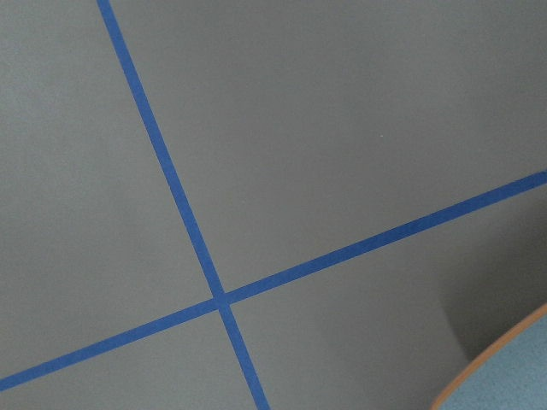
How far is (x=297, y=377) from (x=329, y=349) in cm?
3.4

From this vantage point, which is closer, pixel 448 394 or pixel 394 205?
pixel 448 394

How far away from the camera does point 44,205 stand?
338mm

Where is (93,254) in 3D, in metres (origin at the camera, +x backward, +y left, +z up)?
(-0.335, 0.152, -0.041)

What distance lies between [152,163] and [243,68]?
0.351 feet

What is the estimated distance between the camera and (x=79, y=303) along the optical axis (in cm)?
33.8

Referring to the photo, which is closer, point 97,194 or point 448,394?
point 448,394

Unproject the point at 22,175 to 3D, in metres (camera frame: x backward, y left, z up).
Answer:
(-0.339, 0.215, 0.027)

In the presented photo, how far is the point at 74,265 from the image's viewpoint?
33.7cm

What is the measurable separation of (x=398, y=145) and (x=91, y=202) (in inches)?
10.05

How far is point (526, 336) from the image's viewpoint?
9.69 inches

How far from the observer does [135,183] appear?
330 mm

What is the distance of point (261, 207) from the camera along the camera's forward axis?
0.320 metres

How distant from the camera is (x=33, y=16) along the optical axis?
0.335 metres

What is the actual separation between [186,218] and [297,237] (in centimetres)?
9.2

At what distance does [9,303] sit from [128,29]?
10.10 inches

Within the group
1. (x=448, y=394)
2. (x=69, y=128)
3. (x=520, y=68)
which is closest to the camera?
(x=448, y=394)

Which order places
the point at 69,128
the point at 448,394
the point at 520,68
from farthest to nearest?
the point at 69,128
the point at 520,68
the point at 448,394

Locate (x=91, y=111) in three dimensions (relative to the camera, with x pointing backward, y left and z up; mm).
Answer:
(-332, 153, 80)

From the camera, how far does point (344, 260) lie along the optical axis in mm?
315

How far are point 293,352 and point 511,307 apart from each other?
0.172 metres

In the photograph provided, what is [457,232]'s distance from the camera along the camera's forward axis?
306 millimetres
